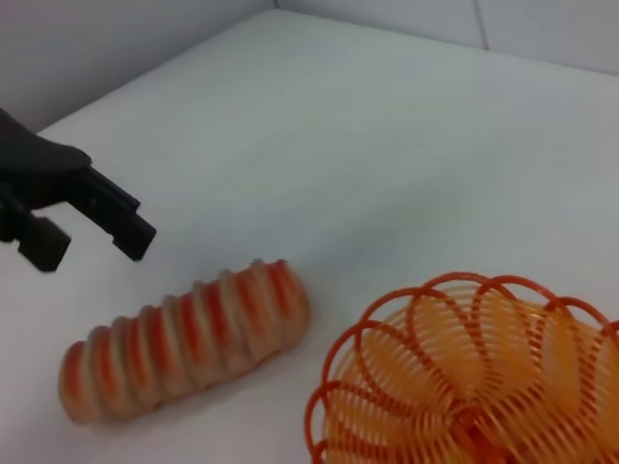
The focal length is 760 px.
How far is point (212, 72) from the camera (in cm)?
85.6
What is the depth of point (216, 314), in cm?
41.1
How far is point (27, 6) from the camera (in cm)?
87.1
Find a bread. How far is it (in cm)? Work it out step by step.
Position in the image: (184, 338)
Opposite edges: (60, 393), (307, 294)
Span in pixels = √((307 - 60)² + (393 - 294)²) = 266 px
True span ≈ 14.1 cm
Distance from the camera = focal length × true span / span in pixels = 760 × 14.1 / 266 = 40.3 cm
